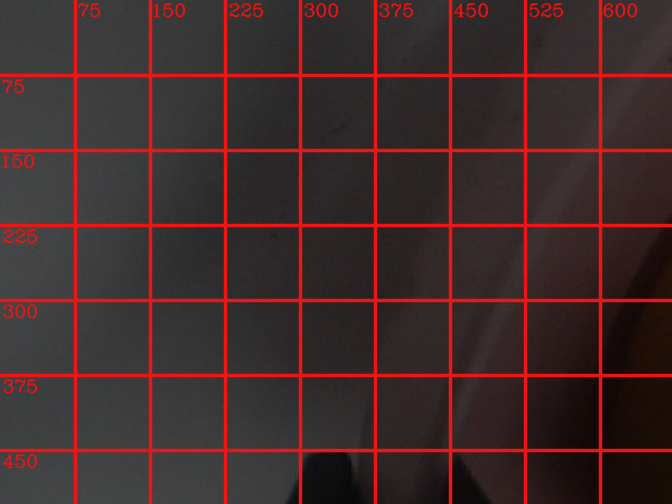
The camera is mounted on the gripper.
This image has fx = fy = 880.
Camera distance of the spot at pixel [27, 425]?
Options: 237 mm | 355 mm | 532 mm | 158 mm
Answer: 158 mm
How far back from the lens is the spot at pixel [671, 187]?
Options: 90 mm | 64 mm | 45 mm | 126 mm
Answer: 126 mm
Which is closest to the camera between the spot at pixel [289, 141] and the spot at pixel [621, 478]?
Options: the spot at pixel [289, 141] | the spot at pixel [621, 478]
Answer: the spot at pixel [621, 478]
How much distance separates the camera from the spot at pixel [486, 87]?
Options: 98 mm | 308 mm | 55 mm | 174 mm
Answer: 174 mm
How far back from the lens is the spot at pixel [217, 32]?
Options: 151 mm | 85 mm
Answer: 151 mm
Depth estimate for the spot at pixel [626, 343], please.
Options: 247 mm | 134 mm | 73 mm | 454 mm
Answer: 134 mm
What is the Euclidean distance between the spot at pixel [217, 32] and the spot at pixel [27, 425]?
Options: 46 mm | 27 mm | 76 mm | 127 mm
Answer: 76 mm
